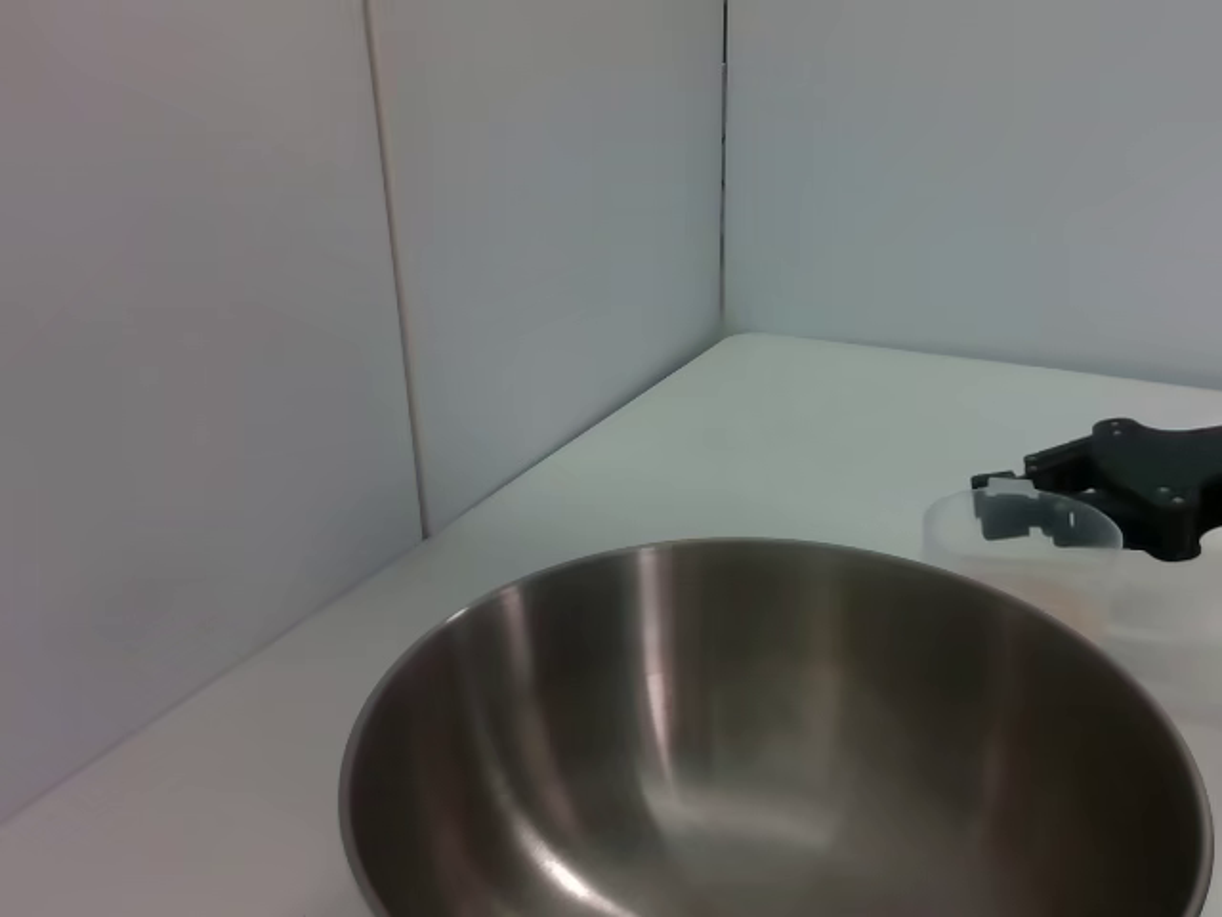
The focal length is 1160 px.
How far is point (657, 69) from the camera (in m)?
0.74
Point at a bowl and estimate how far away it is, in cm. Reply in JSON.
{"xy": [783, 734], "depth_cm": 41.6}
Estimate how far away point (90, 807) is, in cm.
43.3
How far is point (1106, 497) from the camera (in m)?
0.46
